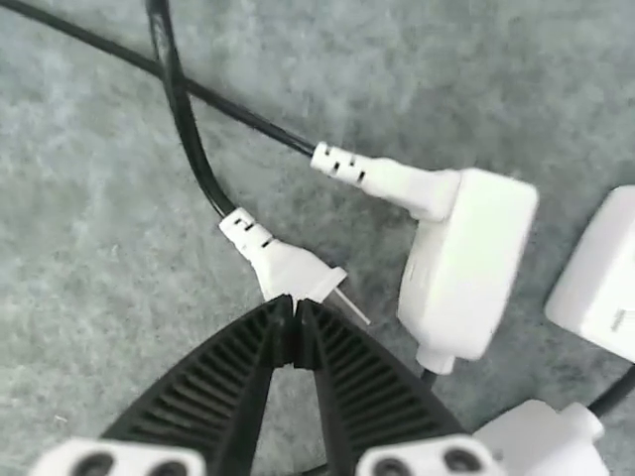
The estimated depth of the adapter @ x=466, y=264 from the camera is 4.6 inches.
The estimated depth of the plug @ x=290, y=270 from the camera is 5.5 inches.
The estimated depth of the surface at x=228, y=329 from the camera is 4.3 inches.
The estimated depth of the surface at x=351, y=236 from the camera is 5.7 inches.
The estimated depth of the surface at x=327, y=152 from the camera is 4.9 inches.
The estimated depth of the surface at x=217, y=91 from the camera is 5.3 inches.
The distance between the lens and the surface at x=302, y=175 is 5.5 inches.
